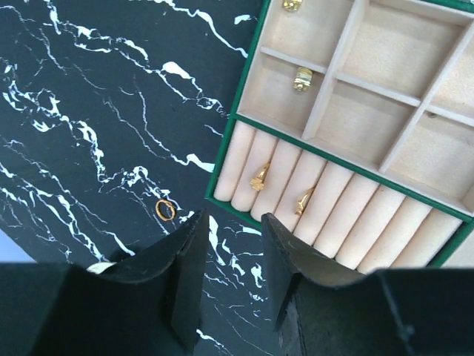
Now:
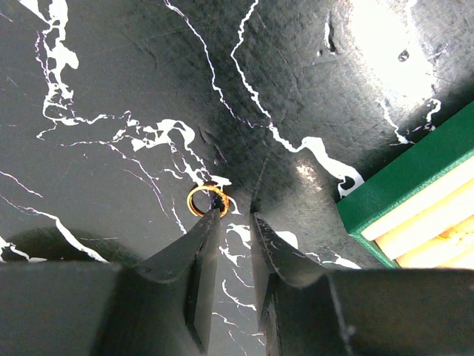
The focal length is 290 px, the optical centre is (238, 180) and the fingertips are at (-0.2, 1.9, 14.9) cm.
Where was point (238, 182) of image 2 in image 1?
[172, 190]
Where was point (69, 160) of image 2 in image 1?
[111, 199]
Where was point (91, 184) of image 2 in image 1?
[121, 210]
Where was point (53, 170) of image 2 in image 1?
[107, 207]
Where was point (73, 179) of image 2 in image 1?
[115, 209]
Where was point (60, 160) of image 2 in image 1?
[108, 201]
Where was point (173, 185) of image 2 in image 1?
[149, 201]
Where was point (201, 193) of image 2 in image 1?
[161, 204]
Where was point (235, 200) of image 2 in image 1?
[176, 201]
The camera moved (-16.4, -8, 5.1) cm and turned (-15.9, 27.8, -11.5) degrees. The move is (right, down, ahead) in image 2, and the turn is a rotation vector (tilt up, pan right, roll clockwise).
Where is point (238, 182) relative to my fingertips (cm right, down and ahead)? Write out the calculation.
Match in image 1: (172, 190)
Lens distortion: small
With the camera's turn undone = (172, 190) rotated by (15.9, -27.8, 11.5) degrees = (-9, 62)
Parallax in x = -9 − 238 = -247 px
Pixels from centre = -9 − 238 = -247 px
Depth = (focal length × move right − pixels from centre × move ahead) ÷ parallax = (290 × (-16.4) − (-247) × 5.1) ÷ (-247) = (-4756 − (-1259.7)) ÷ (-247) = -3496.3 ÷ (-247) = 14.2 cm
Right of the camera = (x − centre x) × depth ÷ focal length = (238 − 238) × 14.2 ÷ 290 = 0.0 cm
Down from the camera = (y − centre y) × depth ÷ focal length = (182 − 180) × 14.2 ÷ 290 = 0.1 cm
Offset = (right, down, depth) − fingertips = (0.0, 0.1, 14.2) − (-0.2, 1.9, 14.9) = (0.2, -1.8, -0.7) cm
Between the fingers? maybe
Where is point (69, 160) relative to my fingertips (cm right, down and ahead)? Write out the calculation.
Match in image 1: (111, 199)
Lens distortion: small
With the camera's turn undone = (111, 199) rotated by (15.9, -27.8, 11.5) degrees = (-130, 46)
Parallax in x = -130 − 69 = -199 px
Pixels from centre = -130 − 238 = -368 px
Depth = (focal length × move right − pixels from centre × move ahead) ÷ parallax = (290 × (-16.4) − (-368) × 5.1) ÷ (-199) = (-4756 − (-1876.8)) ÷ (-199) = -2879.2 ÷ (-199) = 14.5 cm
Right of the camera = (x − centre x) × depth ÷ focal length = (69 − 238) × 14.5 ÷ 290 = -8.4 cm
Down from the camera = (y − centre y) × depth ÷ focal length = (160 − 180) × 14.5 ÷ 290 = -1.0 cm
Offset = (right, down, depth) − fingertips = (-8.4, -1.0, 14.5) − (-0.2, 1.9, 14.9) = (-8.2, -2.9, -0.4) cm
Between the fingers? no
